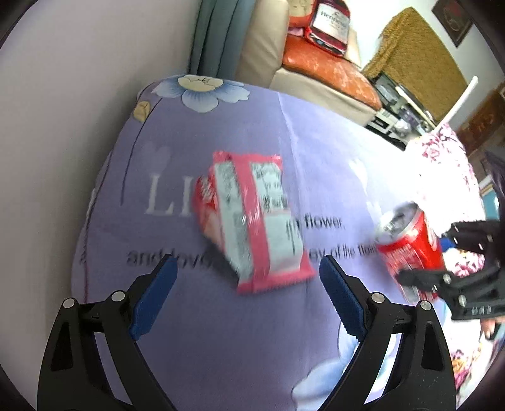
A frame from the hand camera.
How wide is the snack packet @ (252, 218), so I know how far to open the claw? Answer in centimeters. 7.3 cm
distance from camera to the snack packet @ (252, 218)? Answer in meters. 0.147 m
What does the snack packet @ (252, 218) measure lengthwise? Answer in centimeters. 12.1 cm
